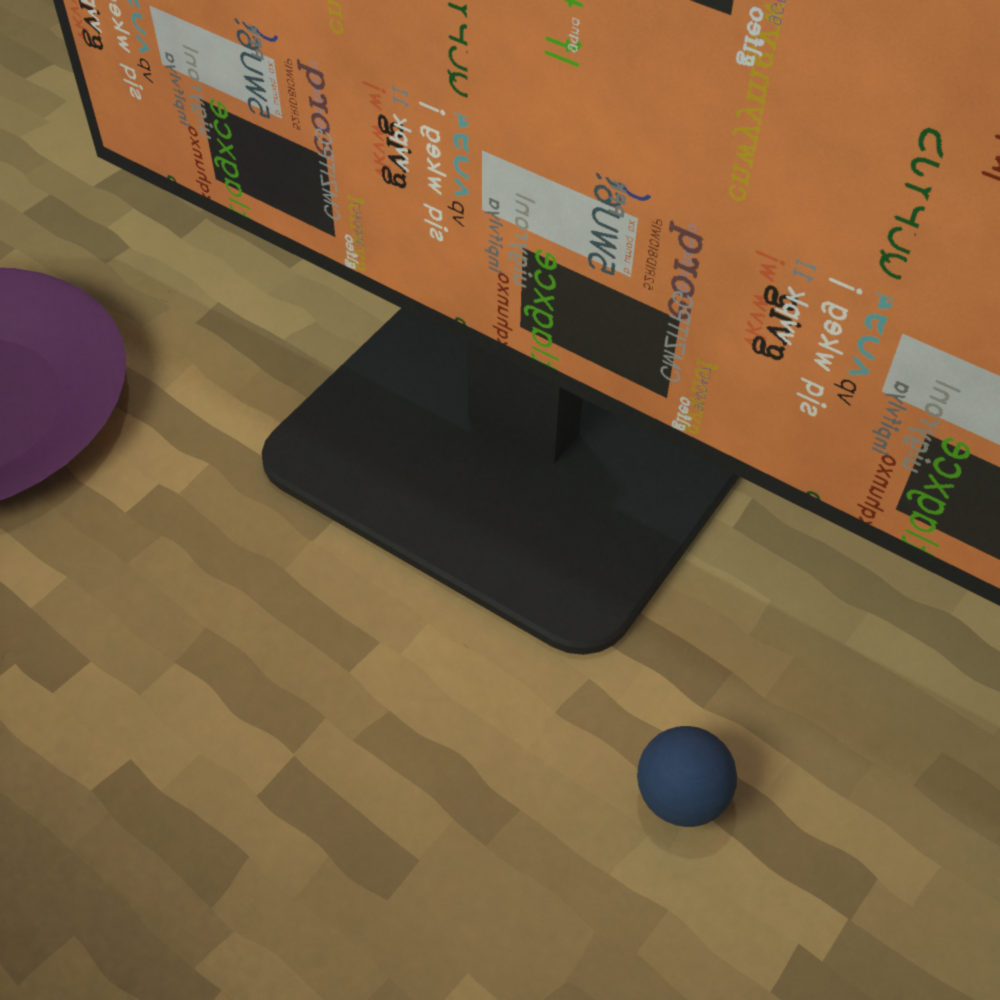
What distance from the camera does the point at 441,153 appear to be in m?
0.558

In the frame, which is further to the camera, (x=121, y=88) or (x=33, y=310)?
(x=33, y=310)

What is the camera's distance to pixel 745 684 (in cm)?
61.5

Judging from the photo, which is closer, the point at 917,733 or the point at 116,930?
the point at 116,930

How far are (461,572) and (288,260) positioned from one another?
26.1 cm

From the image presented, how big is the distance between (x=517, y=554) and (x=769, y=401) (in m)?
0.162

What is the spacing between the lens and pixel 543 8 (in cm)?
47.4

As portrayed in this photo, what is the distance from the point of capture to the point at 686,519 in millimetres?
662

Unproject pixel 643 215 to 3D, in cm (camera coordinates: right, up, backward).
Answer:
(5.7, 11.2, -51.4)

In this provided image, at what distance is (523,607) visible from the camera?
0.628m

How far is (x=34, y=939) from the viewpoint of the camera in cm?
53.7

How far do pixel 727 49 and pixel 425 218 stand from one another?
190mm

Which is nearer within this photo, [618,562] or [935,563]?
[935,563]

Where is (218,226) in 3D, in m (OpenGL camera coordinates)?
(-0.175, 0.170, -0.811)

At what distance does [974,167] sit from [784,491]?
0.192 meters

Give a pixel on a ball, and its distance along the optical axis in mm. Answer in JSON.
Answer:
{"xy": [687, 776], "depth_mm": 541}

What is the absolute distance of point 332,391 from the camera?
71.3 centimetres

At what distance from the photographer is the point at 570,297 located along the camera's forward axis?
1.877ft
